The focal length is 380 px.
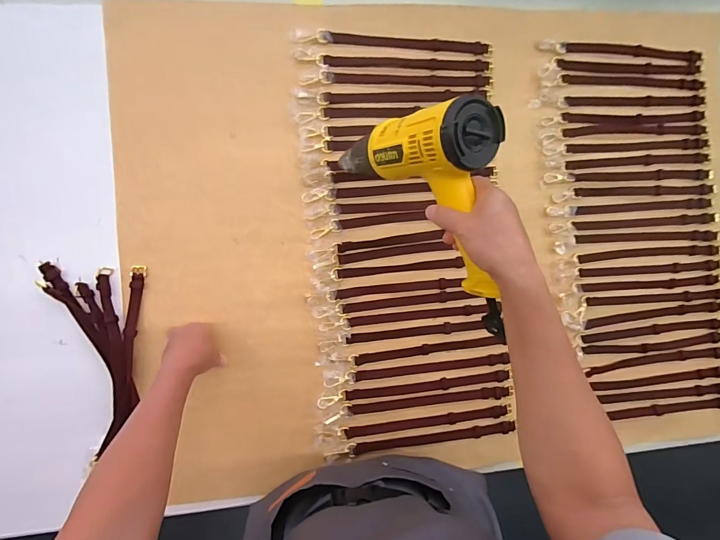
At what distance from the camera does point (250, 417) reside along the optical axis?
0.613 m

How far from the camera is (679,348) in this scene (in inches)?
26.92

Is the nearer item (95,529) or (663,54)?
(95,529)

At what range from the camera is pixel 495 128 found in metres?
0.358

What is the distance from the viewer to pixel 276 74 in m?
0.611

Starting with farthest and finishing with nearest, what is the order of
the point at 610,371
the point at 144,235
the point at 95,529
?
the point at 610,371 > the point at 144,235 > the point at 95,529

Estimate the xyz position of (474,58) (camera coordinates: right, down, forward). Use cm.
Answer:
(19.5, -35.9, 65.0)

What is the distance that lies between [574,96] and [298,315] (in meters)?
0.614

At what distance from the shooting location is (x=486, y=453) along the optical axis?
0.631 metres

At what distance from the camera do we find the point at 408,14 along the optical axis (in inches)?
24.26

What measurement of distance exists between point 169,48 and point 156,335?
1.422 ft

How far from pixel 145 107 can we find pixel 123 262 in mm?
237

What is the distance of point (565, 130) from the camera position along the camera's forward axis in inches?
26.44

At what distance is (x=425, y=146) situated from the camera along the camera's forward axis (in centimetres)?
37.2

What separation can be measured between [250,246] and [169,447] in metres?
0.309

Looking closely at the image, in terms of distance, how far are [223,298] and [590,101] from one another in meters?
0.720

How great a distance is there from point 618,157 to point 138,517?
84.8 centimetres

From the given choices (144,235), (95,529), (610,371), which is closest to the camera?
(95,529)

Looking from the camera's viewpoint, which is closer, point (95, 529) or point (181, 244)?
point (95, 529)

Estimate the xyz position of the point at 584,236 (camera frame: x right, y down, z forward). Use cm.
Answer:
(39.4, -5.9, 67.0)

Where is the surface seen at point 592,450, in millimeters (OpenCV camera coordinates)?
(194, 151, 320)

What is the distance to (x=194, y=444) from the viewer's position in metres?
0.583

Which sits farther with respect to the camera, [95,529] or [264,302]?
[264,302]
